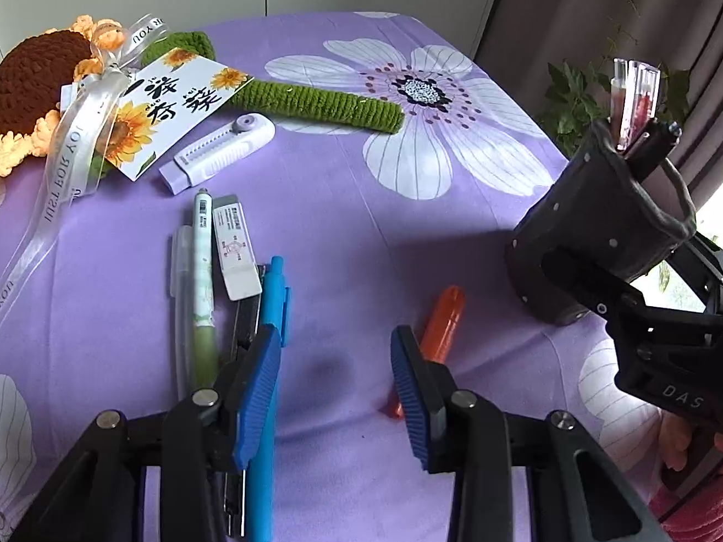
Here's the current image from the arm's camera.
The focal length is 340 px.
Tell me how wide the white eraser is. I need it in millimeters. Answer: 16 mm
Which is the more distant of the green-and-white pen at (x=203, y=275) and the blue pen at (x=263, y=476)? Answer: the green-and-white pen
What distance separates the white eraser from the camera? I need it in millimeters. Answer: 152 mm
